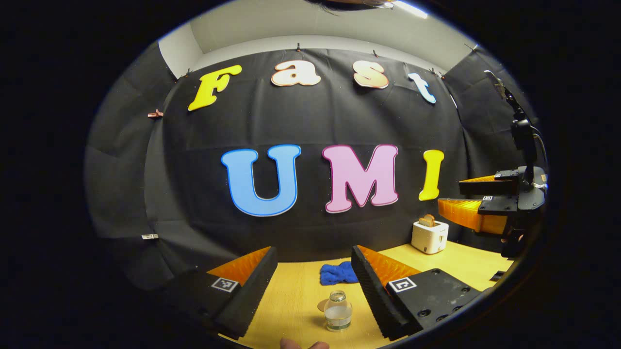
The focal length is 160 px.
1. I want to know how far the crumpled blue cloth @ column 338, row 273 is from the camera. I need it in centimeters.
58.0 centimeters
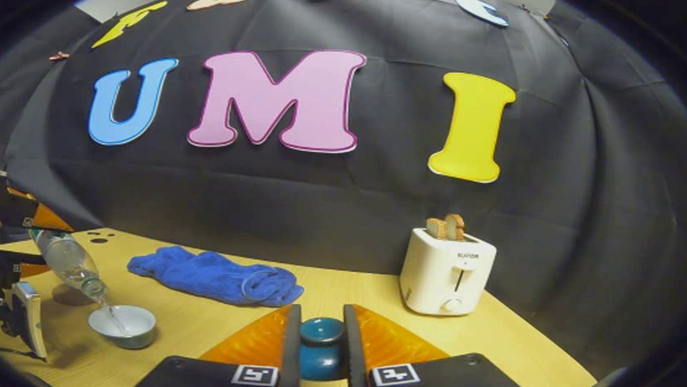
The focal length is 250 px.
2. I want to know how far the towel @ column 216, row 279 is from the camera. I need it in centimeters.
36.4 centimeters
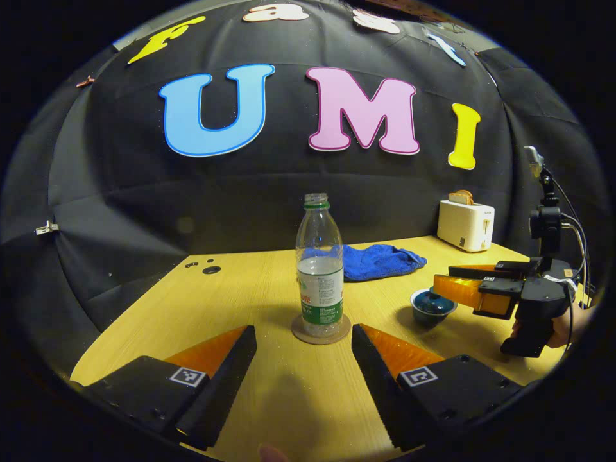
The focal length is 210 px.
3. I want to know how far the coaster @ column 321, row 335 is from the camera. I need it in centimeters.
25.8 centimeters
